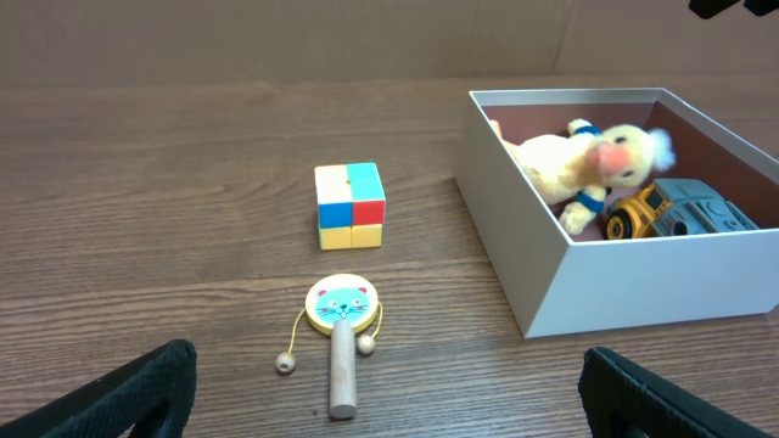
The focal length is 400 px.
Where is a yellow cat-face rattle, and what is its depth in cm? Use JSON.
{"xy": [342, 308], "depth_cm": 26.6}
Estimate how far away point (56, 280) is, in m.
0.29
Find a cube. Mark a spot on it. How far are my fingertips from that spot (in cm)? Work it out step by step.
Where the fingertips would meet: at (386, 360), depth: about 9.5 cm
Cube: at (349, 190), depth: about 29.8 cm
Forward = object depth - fingertip depth = 29.8 - 9.5 = 20.3 cm
Right of the fingertips: about -2.9 cm
Down from the fingertips: about -5.7 cm
Distance = sqrt(forward^2 + right^2 + down^2) = sqrt(20.3^2 + (-2.9)^2 + (-5.7)^2) = 21.3 cm
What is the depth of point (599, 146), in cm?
30.5
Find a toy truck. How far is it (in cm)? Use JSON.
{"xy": [677, 207], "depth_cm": 27.6}
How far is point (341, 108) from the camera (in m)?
0.51
